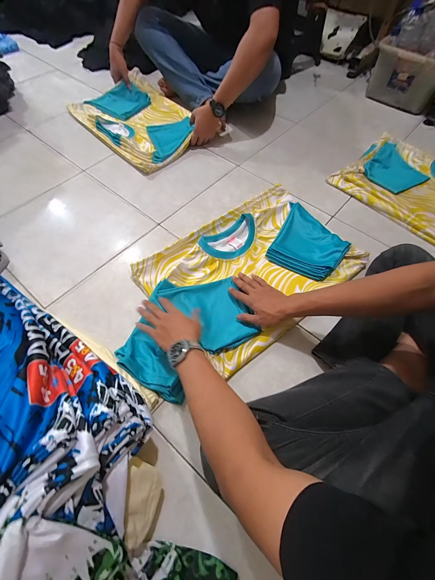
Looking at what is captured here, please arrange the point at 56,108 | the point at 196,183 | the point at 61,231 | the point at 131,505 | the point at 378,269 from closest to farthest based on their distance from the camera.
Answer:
the point at 131,505
the point at 378,269
the point at 61,231
the point at 196,183
the point at 56,108

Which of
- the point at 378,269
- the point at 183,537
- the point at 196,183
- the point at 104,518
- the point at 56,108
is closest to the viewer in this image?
the point at 104,518

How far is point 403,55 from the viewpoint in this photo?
0.976 m

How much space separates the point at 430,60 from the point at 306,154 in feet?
1.657

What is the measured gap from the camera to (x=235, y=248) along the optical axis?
2.433ft

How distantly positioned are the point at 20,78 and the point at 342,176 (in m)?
1.617

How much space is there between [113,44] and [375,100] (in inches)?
44.09

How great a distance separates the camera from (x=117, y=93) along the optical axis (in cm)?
116.2

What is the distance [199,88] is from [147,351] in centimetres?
109.2

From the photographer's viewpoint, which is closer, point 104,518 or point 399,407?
point 104,518

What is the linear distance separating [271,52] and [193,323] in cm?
100.6

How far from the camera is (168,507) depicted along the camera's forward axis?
1.467 ft

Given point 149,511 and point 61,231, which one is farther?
point 61,231

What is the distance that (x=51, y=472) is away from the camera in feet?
0.942

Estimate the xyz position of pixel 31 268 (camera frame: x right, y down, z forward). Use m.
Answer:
(-0.510, -0.056, 0.722)

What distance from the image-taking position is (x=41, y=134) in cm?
105.0

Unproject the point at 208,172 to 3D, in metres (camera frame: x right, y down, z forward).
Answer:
(-0.030, -0.416, 0.947)

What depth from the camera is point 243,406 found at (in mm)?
360

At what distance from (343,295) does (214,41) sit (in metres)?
1.250

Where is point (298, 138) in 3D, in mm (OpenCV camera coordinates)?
(328, -608, 1064)

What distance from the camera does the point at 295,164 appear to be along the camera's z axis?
3.178 feet

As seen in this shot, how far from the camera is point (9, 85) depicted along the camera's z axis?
44.89 inches
